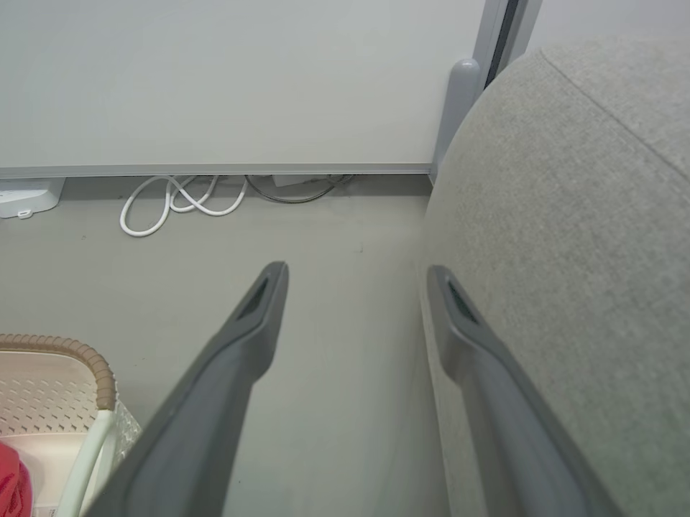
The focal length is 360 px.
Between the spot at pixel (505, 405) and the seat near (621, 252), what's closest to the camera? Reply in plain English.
Of the spot at pixel (505, 405) and the seat near (621, 252), the camera is closer to the spot at pixel (505, 405).
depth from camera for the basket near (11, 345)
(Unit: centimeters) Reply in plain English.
Seen from the camera, the basket near (11, 345) lies at a depth of 26.1cm.
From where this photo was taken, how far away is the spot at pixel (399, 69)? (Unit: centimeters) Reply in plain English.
Seen from the camera, the spot at pixel (399, 69) lies at a depth of 47.1cm.
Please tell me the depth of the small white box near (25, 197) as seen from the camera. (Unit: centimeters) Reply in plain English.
In this image, the depth of the small white box near (25, 197) is roughly 58.5cm.
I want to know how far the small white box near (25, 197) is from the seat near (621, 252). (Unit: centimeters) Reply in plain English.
The straight-line distance between the small white box near (25, 197) and the seat near (621, 252) is 78.8cm.
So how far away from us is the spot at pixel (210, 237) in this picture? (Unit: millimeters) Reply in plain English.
The camera sees the spot at pixel (210, 237) at a depth of 568mm.
